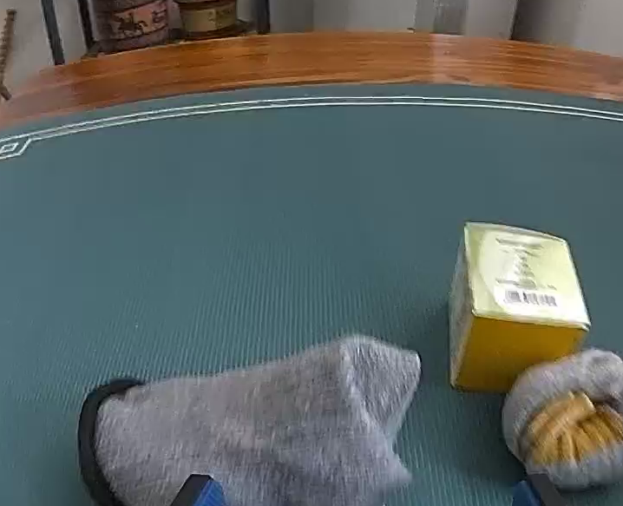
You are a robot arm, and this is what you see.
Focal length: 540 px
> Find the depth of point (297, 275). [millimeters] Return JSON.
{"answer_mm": 258}
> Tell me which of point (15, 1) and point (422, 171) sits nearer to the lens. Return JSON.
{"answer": "point (422, 171)"}
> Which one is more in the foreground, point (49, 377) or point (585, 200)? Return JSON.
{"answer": "point (49, 377)"}
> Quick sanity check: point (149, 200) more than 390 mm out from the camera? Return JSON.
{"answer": false}
